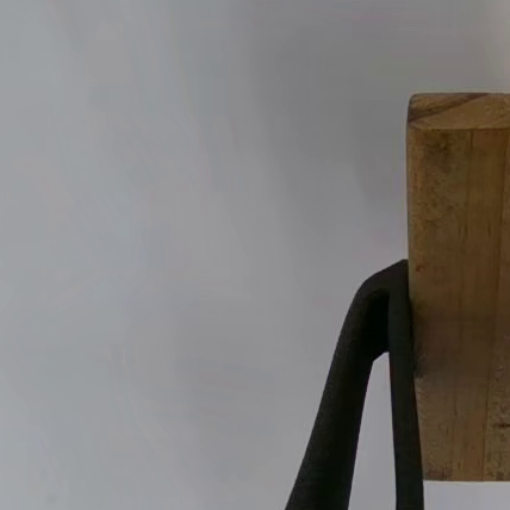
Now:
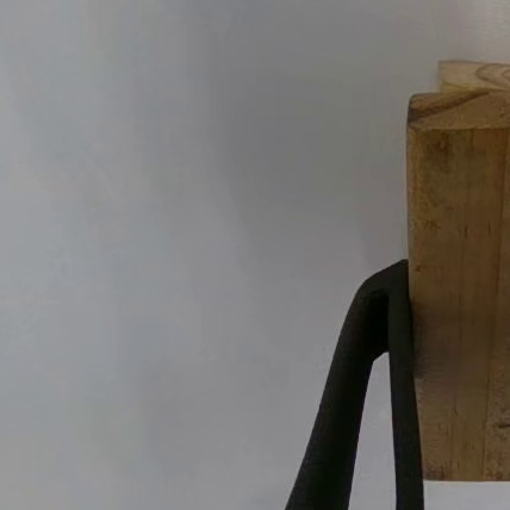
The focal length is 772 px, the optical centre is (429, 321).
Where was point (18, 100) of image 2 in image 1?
[150, 49]
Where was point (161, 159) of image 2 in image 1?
[276, 103]
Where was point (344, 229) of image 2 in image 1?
hidden
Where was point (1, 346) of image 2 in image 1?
[125, 278]
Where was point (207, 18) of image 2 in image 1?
out of view
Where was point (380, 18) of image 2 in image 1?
out of view
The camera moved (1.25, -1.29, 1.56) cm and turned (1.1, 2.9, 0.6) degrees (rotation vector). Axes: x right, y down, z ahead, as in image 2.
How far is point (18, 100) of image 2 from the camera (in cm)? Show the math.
Same point in image 1: (150, 49)
Lens distortion: small
With the camera's turn undone = (150, 49) rotated by (-1.1, -2.9, -0.6) degrees = (104, 63)
Disparity in x = 104 - 18 = 86 px
Pixels from centre = 104 - 429 = -325 px
Depth = (focal length × move right - pixels from centre × move ahead) / disparity = (772 × 1.25 - (-325) × 1.56) / 86 = (965 - (-507)) / 86 = 1472 / 86 = 17.1 cm
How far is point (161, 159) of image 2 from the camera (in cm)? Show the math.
Same point in image 1: (276, 103)
Lens distortion: small
With the camera's turn undone = (276, 103) rotated by (-1.1, -2.9, -0.6) degrees = (234, 118)
Disparity in x = 234 - 161 = 73 px
Pixels from centre = 234 - 429 = -195 px
Depth = (focal length × move right - pixels from centre × move ahead) / disparity = (772 × 1.25 - (-195) × 1.56) / 73 = (965 - (-304.2)) / 73 = 1269.2 / 73 = 17.4 cm
